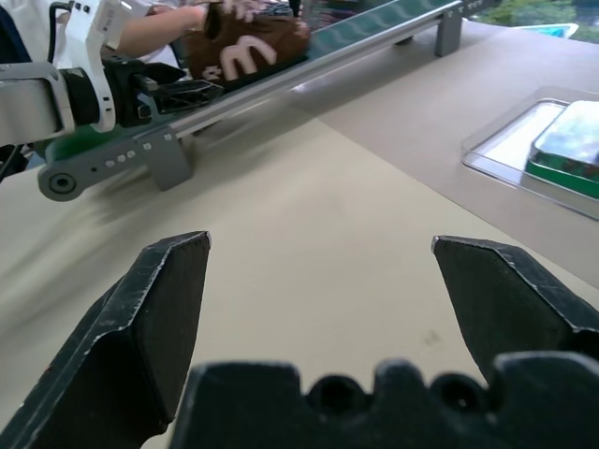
In camera coordinates, pixel (68,264) has a depth of 357 mm.
Along the camera's viewing axis, pixel (20,344) is 292 mm out.
The camera sees pixel (591,174) at a depth of 283 mm.
The z-distance from the camera to pixel (269,350) is 248 mm.
The distance from the camera to pixel (505,279) is 73 mm.
Between pixel (138,131) and pixel (494,306), the one closer to the camera is pixel (494,306).
